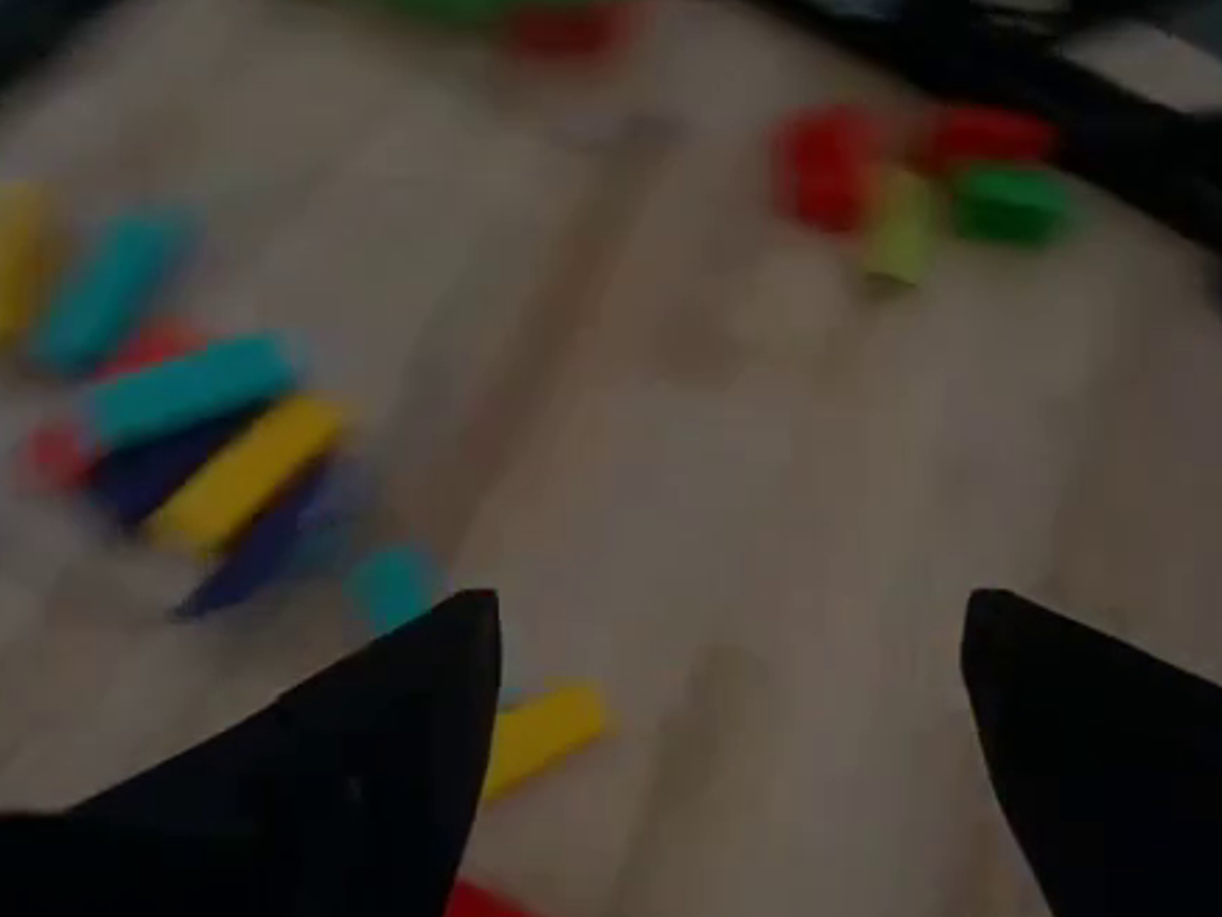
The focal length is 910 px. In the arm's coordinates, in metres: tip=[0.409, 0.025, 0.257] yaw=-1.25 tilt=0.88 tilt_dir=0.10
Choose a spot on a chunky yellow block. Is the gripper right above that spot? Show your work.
Chunky yellow block: pixel (18, 250)
Spot straight below the gripper: (511, 863)
Offset right in the image ≈ -0.209 m
Offset up in the image ≈ 0.204 m
Image right, in the arm's axes = (cos(yaw), sin(yaw)) = (cos(-1.25), sin(-1.25)) = (0.315, -0.949)
Image up, in the arm's axes = (-sin(yaw), cos(yaw)) = (0.949, 0.315)
Move = offset right · image right + offset up · image up = -0.209 · (0.315, -0.949) + 0.204 · (0.949, 0.315) = (0.128, 0.263) m
Goal = tip + move = (0.409, 0.025) + (0.128, 0.263) = (0.537, 0.288) m
Distance to move = √(0.128² + 0.263²) = 0.292 m
Lined up (within 0.02 m)? 0.292 ≥ 0.02, so no
